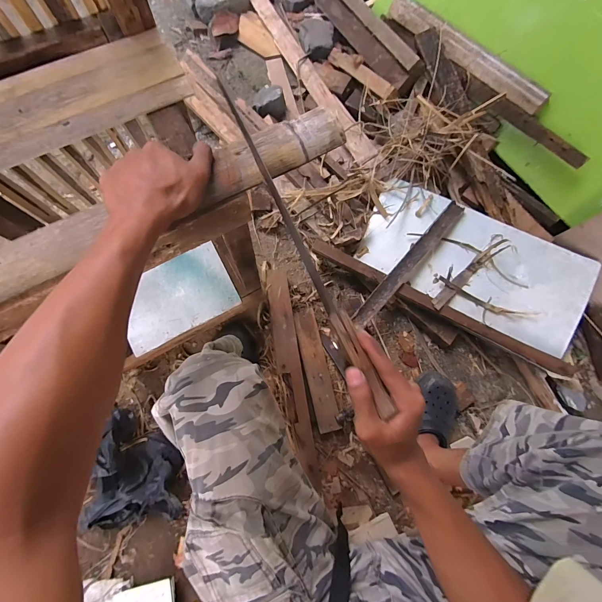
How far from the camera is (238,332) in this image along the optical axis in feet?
2.866

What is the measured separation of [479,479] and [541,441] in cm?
14.6

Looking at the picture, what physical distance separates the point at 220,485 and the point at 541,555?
41.2 centimetres

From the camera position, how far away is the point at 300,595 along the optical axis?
1.192ft

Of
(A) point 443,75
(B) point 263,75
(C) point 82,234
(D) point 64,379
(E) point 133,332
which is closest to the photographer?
(D) point 64,379

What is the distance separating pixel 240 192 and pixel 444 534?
42.3cm

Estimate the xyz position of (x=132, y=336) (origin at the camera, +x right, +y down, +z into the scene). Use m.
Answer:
(-0.413, 0.087, 0.750)

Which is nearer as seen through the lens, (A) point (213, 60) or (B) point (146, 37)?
(B) point (146, 37)

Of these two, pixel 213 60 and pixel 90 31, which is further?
pixel 213 60

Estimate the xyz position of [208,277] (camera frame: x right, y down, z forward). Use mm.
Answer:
(-239, -61, 791)

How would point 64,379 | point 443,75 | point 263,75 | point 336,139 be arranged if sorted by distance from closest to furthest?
point 64,379
point 336,139
point 443,75
point 263,75

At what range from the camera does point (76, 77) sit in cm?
38.0

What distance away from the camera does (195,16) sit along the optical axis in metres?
1.095

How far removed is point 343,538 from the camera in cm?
49.0

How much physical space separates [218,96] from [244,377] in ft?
3.192

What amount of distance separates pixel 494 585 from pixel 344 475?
546 mm

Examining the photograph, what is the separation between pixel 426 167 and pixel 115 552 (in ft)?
4.240

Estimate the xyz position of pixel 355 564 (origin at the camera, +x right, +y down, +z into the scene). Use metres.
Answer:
(0.077, 0.375, 0.434)

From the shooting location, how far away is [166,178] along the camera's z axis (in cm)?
30.3

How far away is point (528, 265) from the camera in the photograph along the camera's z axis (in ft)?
2.691

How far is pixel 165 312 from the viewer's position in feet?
2.515

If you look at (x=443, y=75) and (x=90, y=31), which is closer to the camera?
(x=90, y=31)

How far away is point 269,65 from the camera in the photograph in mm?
1078
